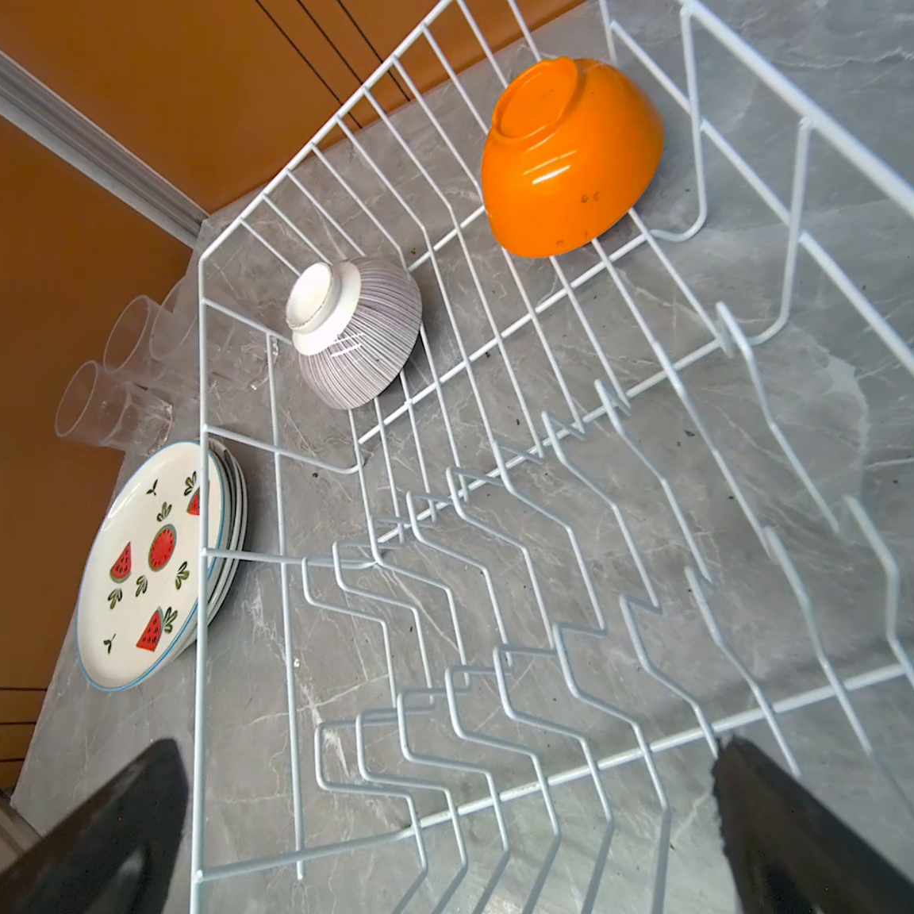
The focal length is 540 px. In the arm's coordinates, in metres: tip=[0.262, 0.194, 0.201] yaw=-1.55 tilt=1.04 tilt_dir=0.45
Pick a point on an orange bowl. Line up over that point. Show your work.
Orange bowl: pixel (574, 140)
Spot straight below the gripper: (688, 739)
Offset right in the image ≈ 0.007 m (measured parallel to the ground, though from here the point appears left of the landing spot)
Offset up in the image ≈ 0.280 m
Image right, in the arm's axes = (cos(yaw), sin(yaw)) = (cos(-1.55), sin(-1.55)) = (0.021, -1.000)
Image up, in the arm's axes = (-sin(yaw), cos(yaw)) = (1.000, 0.021)
Move = offset right × image right + offset up × image up = 0.007 × (0.021, -1.000) + 0.280 × (1.000, 0.021) = (0.280, -0.001) m
Goal = tip + move = (0.262, 0.194) + (0.280, -0.001) = (0.542, 0.193) m
Length of the move = √(0.280² + (-0.001)²) = 0.280 m
Already lined up (within 0.02 m)? 0.280 ≥ 0.02, so no
